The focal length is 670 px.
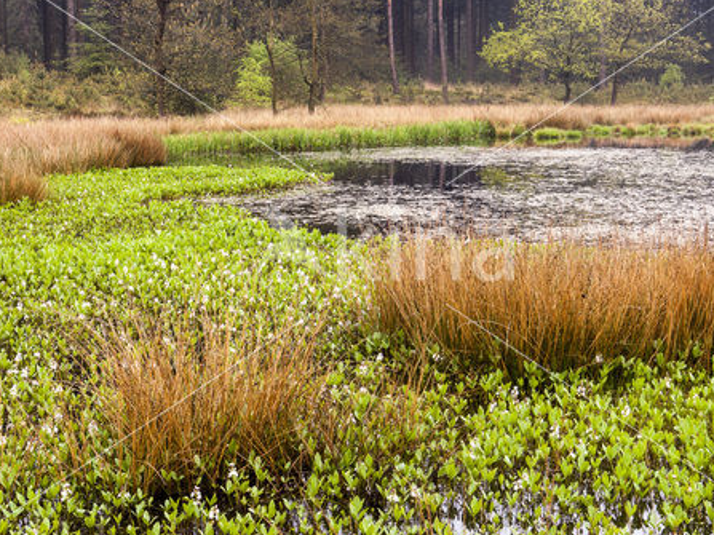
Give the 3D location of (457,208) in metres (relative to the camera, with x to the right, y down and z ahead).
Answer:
(1.64, -0.96, 10.86)

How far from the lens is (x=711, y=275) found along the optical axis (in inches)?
181

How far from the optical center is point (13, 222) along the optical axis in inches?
369

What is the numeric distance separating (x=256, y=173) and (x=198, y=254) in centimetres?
791

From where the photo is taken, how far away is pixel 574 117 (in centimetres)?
2963

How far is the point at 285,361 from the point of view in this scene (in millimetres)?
3831

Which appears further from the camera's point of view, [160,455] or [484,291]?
[484,291]

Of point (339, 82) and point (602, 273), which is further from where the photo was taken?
point (339, 82)

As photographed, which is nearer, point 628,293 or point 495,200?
point 628,293

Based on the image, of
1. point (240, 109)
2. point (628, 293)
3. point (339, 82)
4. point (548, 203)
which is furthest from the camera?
point (339, 82)

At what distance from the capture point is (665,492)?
2.99 metres

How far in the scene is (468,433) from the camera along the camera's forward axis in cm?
369

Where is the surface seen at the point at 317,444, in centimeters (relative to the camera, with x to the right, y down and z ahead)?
(-20, 90, 347)

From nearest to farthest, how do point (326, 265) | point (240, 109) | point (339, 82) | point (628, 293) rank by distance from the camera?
point (628, 293) < point (326, 265) < point (240, 109) < point (339, 82)

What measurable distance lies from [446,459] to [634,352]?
1789 mm

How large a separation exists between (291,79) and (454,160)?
1947cm

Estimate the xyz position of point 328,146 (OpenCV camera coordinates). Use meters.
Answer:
(-0.98, -4.21, 23.23)

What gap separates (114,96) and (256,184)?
25.0 m

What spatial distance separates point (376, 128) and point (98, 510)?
22297 mm

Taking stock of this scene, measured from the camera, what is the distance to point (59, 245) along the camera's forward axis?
7.91 m

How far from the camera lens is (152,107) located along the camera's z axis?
30.7 metres

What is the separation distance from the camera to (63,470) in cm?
325

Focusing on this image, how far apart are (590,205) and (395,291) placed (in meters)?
7.19
